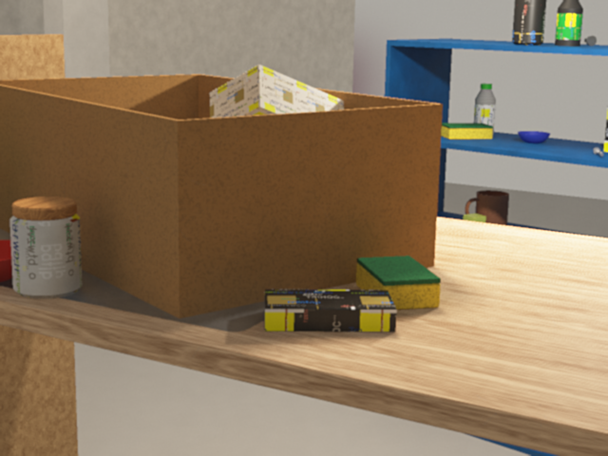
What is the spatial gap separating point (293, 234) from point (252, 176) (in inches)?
3.79

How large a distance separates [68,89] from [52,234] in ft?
1.711

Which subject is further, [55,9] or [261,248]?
[55,9]

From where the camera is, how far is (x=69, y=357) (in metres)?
2.105

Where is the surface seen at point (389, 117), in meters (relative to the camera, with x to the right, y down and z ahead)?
(0.107, -0.139, 1.213)

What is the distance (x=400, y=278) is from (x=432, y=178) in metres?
0.212

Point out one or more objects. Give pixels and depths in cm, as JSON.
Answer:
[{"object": "box", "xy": [330, 311], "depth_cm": 103.6}]

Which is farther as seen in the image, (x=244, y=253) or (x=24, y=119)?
(x=24, y=119)

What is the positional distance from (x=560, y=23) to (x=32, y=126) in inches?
52.33

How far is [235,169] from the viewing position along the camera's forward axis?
108.4cm

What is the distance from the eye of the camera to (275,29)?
592.3 cm

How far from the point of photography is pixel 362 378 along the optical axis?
2.995 feet

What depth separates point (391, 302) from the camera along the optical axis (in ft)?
3.482

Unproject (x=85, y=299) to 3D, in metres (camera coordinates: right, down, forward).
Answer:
(-0.257, 0.084, 1.137)

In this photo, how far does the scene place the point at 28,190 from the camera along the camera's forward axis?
1375 mm

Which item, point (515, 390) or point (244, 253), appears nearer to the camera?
point (515, 390)

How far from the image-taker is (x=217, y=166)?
1068mm

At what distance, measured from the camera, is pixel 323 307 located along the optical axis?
1.039 meters
